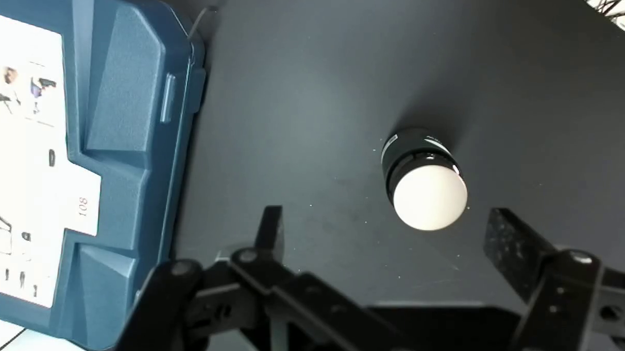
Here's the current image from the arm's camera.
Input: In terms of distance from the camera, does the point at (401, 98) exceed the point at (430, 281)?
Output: No.
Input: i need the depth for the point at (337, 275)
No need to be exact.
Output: 458 millimeters.
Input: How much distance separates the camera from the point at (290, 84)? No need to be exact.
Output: 389 millimeters.
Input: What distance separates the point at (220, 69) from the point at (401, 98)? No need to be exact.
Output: 188 millimeters.
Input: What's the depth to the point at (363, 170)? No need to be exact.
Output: 410 millimeters.
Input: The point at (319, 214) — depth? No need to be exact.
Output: 434 millimeters.
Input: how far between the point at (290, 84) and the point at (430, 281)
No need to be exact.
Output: 278 millimeters.
